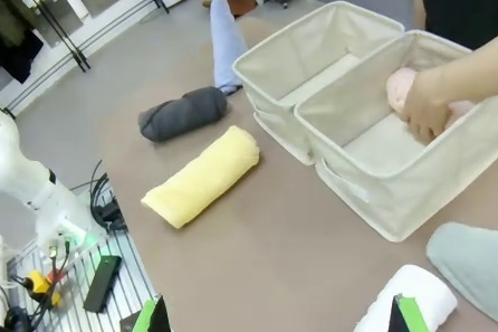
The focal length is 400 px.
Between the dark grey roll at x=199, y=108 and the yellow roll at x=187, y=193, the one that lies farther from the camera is the dark grey roll.
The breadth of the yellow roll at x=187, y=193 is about 7.9 cm.
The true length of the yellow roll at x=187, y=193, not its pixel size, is 21.5 cm.
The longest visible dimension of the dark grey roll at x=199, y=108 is 20.5 cm.
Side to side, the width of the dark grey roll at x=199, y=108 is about 7.6 cm.
